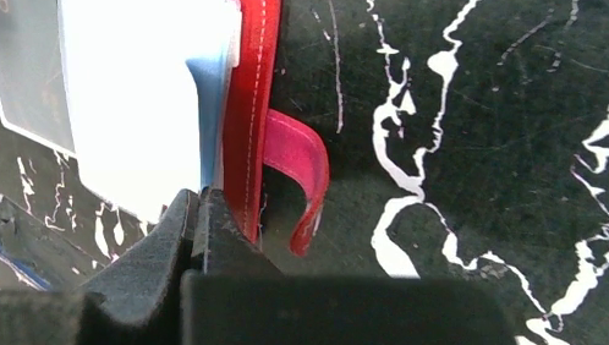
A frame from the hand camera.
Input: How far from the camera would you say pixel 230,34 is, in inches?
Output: 6.3 in.
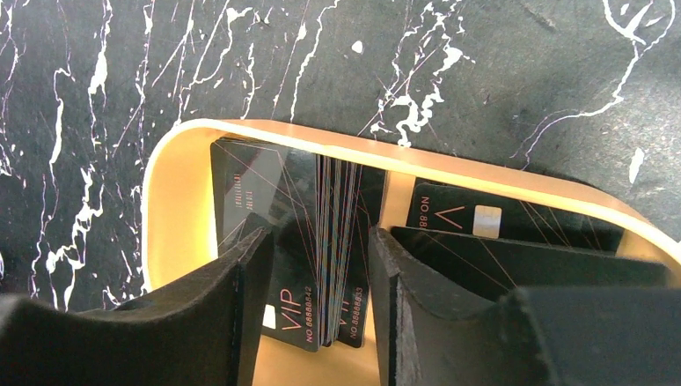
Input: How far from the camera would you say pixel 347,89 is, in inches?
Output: 6.1 in.
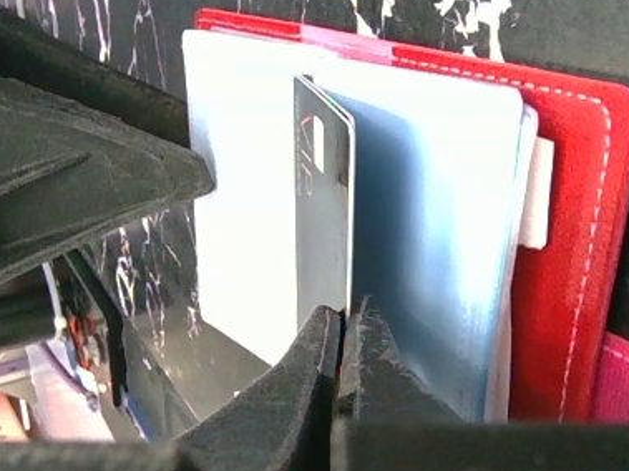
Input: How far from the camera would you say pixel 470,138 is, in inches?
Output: 4.8 in.
